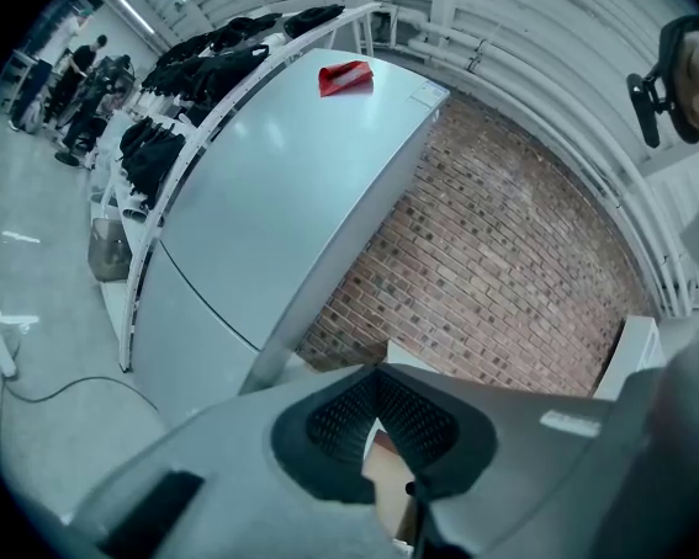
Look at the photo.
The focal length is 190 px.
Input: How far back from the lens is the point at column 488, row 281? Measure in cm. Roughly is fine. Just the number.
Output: 85
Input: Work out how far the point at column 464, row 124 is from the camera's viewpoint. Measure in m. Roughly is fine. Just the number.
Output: 0.87
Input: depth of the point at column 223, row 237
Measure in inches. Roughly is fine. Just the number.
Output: 16
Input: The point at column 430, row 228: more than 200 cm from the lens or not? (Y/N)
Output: N.
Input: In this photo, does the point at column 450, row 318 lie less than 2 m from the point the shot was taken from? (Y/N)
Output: Y.
